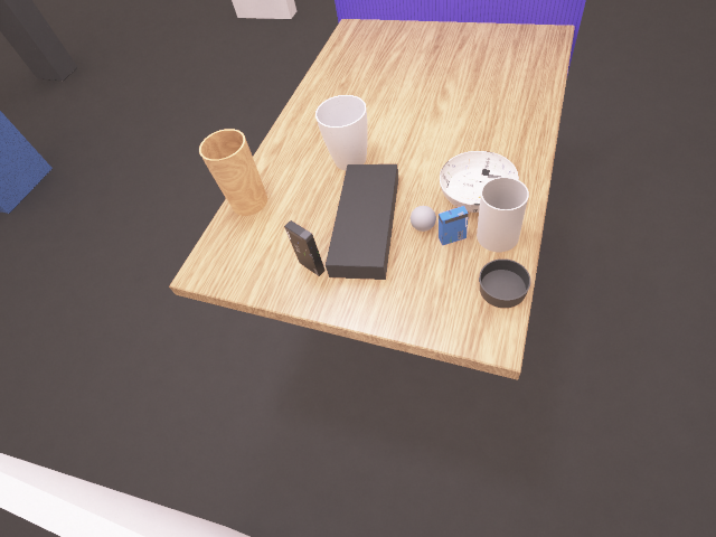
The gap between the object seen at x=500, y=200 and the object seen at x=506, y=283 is 32 mm.
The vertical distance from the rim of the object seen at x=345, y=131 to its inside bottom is 107 mm.
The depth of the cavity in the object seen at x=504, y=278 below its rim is 23 mm.
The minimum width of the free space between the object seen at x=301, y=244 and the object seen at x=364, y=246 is 9 mm.
